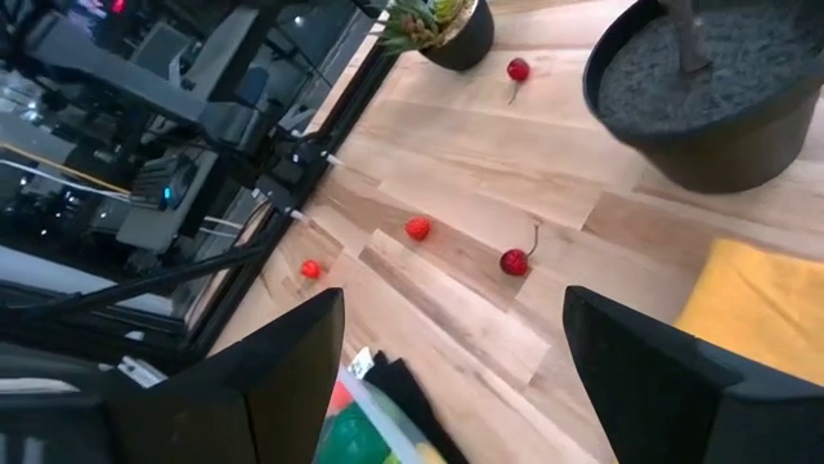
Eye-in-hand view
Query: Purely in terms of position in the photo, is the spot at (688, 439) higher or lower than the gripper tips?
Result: lower
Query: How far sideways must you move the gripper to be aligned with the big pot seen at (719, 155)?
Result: right: 15 centimeters
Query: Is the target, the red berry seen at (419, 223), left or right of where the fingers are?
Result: left
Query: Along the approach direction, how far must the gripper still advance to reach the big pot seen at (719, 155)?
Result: approx. 13 centimeters
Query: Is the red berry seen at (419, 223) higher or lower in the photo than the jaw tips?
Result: higher
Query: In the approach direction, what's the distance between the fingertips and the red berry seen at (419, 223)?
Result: approx. 32 centimeters
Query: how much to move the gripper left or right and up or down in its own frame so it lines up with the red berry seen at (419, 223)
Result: left: 1 centimeter, then down: 9 centimeters
